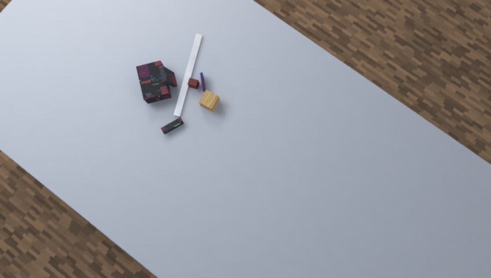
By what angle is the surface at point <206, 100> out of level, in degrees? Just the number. 0
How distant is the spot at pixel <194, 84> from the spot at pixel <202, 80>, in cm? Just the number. 3
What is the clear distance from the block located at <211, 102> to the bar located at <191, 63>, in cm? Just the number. 5
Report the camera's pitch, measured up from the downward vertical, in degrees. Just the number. 9
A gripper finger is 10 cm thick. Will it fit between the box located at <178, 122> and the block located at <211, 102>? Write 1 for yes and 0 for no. 0
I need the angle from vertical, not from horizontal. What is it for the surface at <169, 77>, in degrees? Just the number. 15
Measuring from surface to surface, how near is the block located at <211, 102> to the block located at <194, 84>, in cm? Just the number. 3
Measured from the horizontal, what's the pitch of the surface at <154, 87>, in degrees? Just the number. 0
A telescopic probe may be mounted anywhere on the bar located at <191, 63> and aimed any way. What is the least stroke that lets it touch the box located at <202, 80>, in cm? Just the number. 3
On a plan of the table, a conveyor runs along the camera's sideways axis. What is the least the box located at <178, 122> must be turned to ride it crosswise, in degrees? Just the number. 61
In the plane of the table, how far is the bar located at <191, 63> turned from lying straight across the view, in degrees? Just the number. 76
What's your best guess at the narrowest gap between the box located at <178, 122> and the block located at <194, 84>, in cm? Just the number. 10
